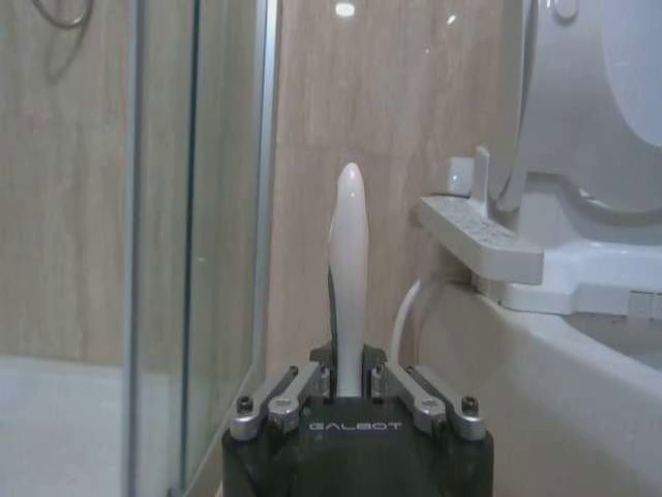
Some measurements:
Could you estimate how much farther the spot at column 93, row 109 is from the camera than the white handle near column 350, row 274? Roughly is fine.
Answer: 626 millimeters.
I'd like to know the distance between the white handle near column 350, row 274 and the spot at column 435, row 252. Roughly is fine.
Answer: 487 millimeters.
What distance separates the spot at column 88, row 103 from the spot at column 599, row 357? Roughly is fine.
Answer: 1031 millimeters.
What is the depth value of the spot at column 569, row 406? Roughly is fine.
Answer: 326 millimeters.
